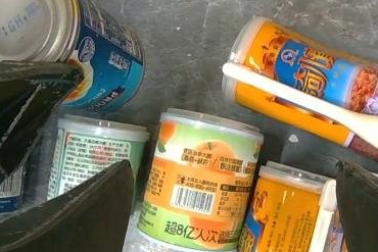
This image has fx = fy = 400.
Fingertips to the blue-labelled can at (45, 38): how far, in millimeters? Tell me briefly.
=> My estimate: 163 mm.
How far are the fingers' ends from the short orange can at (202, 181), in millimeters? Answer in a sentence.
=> The fingertips are 107 mm from the short orange can at (202, 181).
